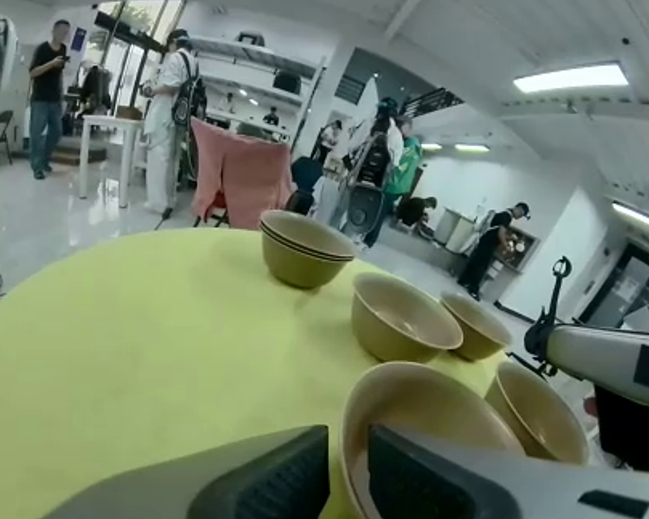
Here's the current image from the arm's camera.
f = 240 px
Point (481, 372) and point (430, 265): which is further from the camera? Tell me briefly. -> Of point (481, 372) and point (430, 265), the more distant from the viewpoint is point (430, 265).
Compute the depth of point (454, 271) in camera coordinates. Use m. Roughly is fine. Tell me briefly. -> Relative to the camera, point (454, 271) sits at a depth of 4.2 metres.
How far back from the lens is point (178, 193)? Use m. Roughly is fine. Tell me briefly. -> Relative to the camera, point (178, 193) sits at a depth of 2.8 metres.
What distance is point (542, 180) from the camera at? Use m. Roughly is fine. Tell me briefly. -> Point (542, 180) lies at roughly 3.3 metres from the camera.
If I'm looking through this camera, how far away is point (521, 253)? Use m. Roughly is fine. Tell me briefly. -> From where the picture was taken, point (521, 253) is about 3.3 metres away.
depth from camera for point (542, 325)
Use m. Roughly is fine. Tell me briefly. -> From where the picture was taken, point (542, 325) is about 1.5 metres away.
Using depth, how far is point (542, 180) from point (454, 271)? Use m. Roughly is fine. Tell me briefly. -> The distance from point (542, 180) to point (454, 271) is 2.3 metres.
